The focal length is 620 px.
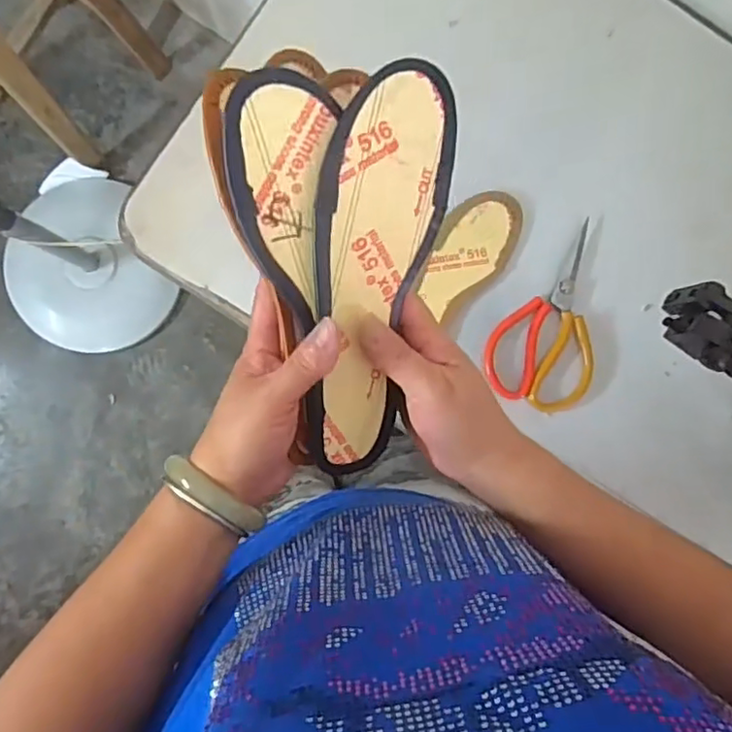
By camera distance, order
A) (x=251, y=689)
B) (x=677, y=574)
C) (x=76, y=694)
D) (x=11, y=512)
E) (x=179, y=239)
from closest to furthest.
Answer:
1. (x=251, y=689)
2. (x=76, y=694)
3. (x=677, y=574)
4. (x=179, y=239)
5. (x=11, y=512)

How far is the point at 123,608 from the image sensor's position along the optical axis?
0.328m

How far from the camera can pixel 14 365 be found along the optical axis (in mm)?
1389

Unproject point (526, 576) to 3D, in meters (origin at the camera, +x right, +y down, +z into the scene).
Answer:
(0.076, 0.099, 0.293)

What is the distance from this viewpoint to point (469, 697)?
218 mm

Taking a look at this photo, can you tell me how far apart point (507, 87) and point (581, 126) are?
90 mm

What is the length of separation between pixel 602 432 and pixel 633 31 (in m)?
0.411

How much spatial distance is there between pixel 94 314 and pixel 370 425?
3.949 feet

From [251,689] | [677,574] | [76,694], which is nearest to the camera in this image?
[251,689]

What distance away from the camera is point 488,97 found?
68.0cm

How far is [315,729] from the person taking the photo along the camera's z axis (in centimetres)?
21.0

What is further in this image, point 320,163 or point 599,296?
point 599,296

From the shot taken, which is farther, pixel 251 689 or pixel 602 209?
pixel 602 209

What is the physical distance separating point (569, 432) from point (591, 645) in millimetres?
424

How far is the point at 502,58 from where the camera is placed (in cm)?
67.1

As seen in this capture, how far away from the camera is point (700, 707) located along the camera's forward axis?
0.205m

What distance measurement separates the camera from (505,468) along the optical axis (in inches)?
14.01

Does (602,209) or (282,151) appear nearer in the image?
(282,151)

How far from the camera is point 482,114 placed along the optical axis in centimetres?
68.3

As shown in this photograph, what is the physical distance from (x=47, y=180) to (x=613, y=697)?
5.016ft

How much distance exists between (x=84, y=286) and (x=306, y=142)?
3.966ft

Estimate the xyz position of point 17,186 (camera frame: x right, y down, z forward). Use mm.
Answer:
(-793, -408, 1411)

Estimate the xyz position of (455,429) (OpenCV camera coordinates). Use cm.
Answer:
(5.2, 3.7, 35.7)
